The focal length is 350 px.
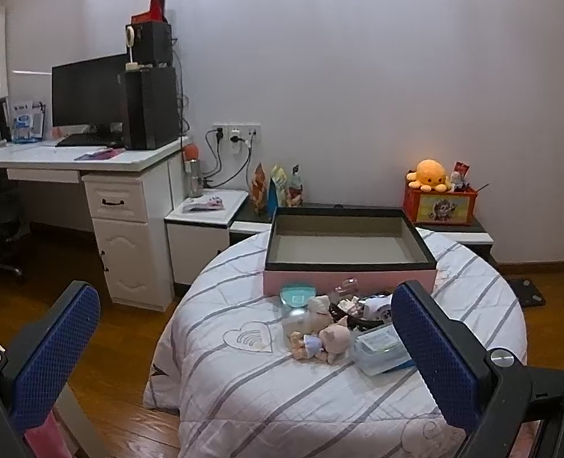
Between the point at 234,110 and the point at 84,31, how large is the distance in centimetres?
106.7

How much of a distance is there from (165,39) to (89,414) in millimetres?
1637

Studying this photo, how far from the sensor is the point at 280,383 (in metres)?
0.394

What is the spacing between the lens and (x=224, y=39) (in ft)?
5.020

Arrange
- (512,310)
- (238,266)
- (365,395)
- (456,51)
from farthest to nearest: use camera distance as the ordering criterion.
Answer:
(456,51) → (238,266) → (512,310) → (365,395)

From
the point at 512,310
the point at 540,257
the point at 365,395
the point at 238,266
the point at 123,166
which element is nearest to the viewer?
the point at 365,395

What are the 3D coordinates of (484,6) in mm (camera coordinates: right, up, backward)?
(1050, 1036, -1275)

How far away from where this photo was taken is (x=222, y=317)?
0.505m

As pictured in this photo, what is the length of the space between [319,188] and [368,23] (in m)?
0.853

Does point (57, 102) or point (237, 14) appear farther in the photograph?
point (57, 102)

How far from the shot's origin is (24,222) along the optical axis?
2.196 meters

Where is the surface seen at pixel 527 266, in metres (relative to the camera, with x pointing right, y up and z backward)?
(1.506, -0.280, -1.776)

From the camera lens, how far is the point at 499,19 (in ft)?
4.220

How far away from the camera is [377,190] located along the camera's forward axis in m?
1.737

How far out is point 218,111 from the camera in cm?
168.8

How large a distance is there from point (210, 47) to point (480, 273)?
1555 mm

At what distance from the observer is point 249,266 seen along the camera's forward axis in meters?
0.644

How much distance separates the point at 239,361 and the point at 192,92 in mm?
1561

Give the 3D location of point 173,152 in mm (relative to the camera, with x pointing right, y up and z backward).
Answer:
(-507, 352, -1570)

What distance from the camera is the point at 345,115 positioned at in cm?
161.5

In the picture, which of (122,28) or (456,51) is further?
(122,28)

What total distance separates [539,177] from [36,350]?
84.66 inches

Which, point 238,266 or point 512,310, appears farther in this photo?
point 238,266
